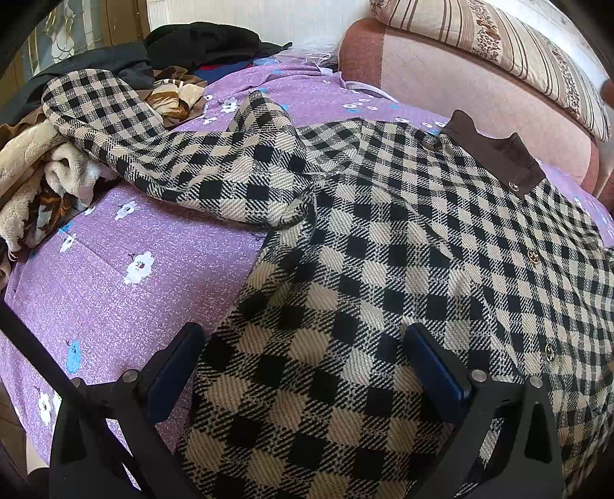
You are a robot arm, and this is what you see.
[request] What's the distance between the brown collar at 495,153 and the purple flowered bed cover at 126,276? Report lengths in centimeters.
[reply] Around 40.7 cm, point to point.
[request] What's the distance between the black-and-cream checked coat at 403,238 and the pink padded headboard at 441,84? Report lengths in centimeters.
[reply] Around 45.9 cm, point to point.
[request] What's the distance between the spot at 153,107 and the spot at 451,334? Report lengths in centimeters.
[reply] Around 42.6 cm, point to point.
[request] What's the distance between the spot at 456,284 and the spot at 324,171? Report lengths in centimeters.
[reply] Around 13.1 cm, point to point.
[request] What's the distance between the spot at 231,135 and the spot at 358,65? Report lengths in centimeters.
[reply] Around 42.0 cm, point to point.
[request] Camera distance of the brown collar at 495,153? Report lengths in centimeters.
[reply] 21.2 cm.
